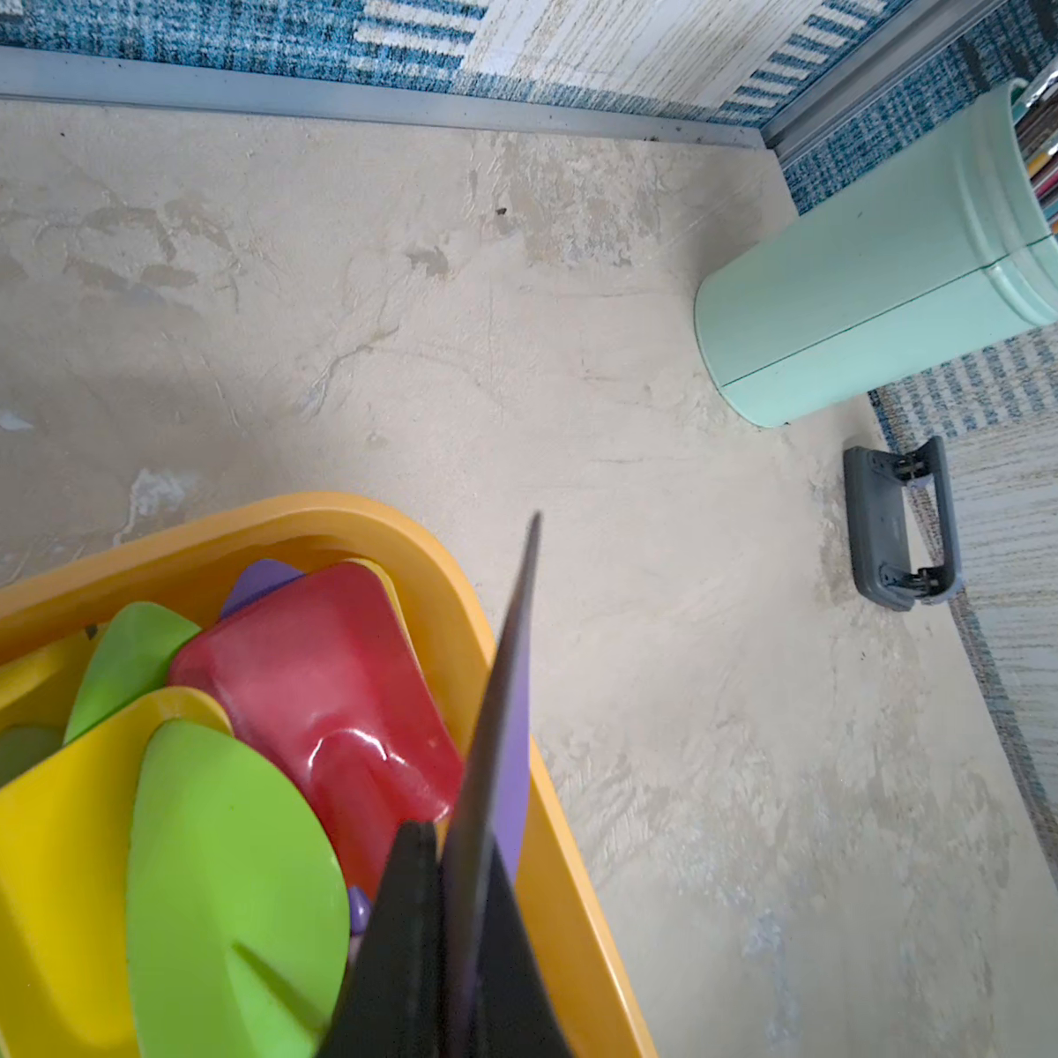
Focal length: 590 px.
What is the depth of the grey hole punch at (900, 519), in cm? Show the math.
Real size ≈ 10.4 cm
Opposite edges: (891, 453), (912, 606)
Apparent size = √((912 - 891)² + (606 - 453)²) = 154 px
Distance from the camera = focal length · real size / apparent size = 590 · 10.4 / 154 = 39.8 cm
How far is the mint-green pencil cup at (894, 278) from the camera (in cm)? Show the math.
Real size ≈ 9.6 cm
Opposite edges: (846, 189), (940, 363)
Apparent size = √((940 - 846)² + (363 - 189)²) = 198 px
Distance from the camera = focal length · real size / apparent size = 590 · 9.6 / 198 = 28.6 cm
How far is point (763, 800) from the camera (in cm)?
31.3
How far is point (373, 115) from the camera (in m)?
0.291
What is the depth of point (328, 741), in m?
0.177
